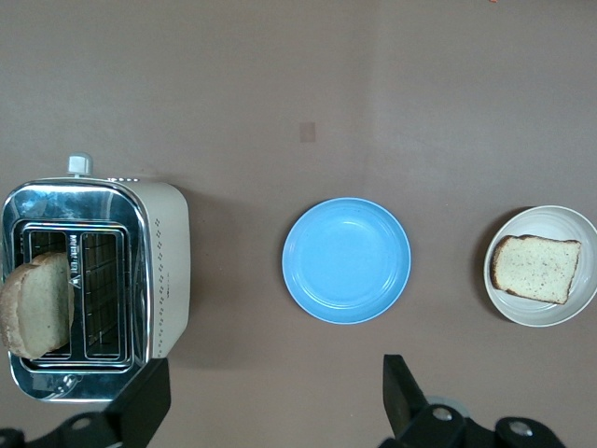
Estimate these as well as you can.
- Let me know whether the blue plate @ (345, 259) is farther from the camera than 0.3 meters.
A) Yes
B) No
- A) Yes
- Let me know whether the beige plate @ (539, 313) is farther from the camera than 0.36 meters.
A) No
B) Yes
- B) Yes
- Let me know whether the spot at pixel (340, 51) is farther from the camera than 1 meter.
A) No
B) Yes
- A) No
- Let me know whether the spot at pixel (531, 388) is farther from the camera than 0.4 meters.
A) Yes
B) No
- A) Yes
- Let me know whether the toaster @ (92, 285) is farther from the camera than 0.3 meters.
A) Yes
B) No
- A) Yes
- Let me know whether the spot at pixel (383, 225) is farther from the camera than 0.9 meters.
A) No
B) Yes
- A) No
